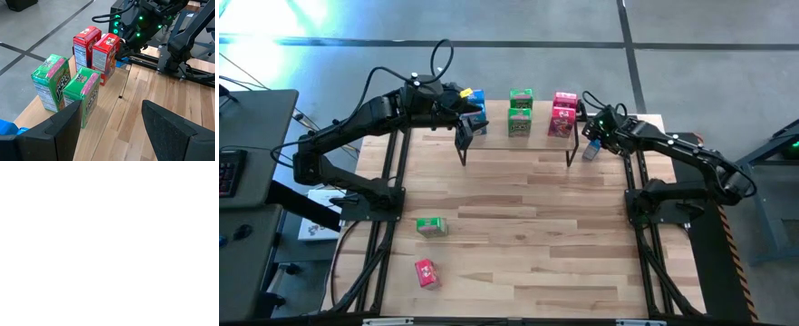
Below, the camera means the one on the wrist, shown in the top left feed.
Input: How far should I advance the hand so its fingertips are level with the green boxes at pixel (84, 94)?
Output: ~4.9in
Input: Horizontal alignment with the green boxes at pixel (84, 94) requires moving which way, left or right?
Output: left
